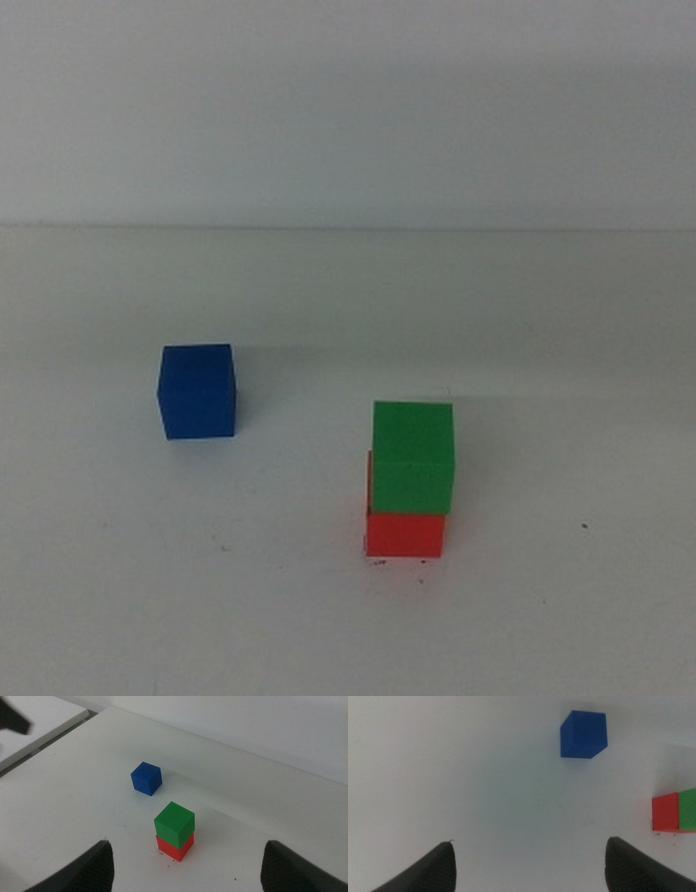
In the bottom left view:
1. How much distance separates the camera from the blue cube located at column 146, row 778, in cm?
about 53.8 cm
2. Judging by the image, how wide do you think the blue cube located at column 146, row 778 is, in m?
about 0.074 m
